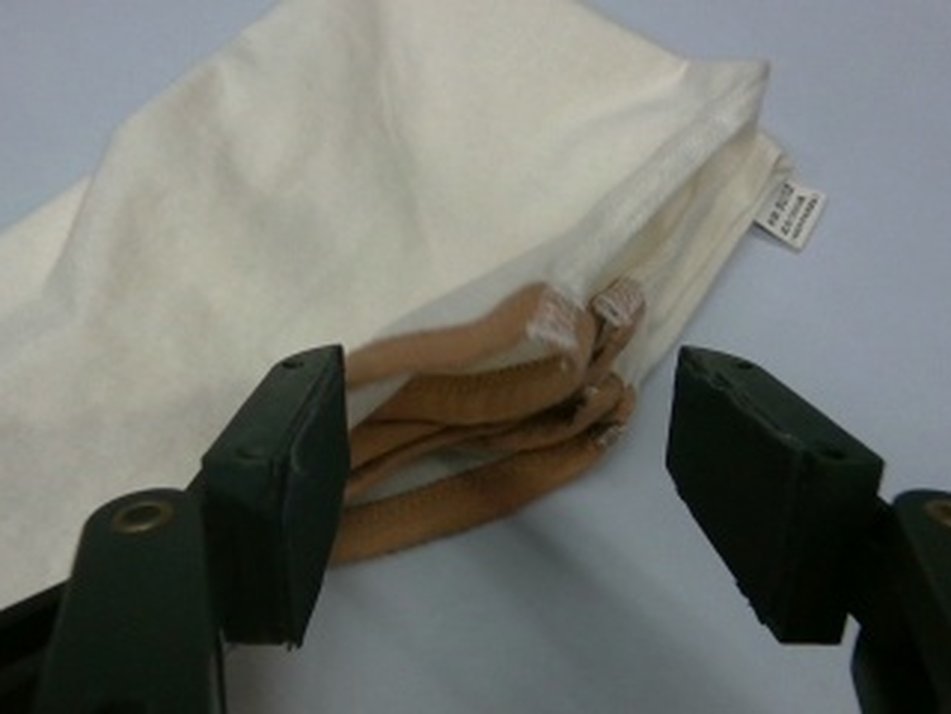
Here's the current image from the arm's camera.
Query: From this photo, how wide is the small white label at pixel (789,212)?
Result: 12 mm
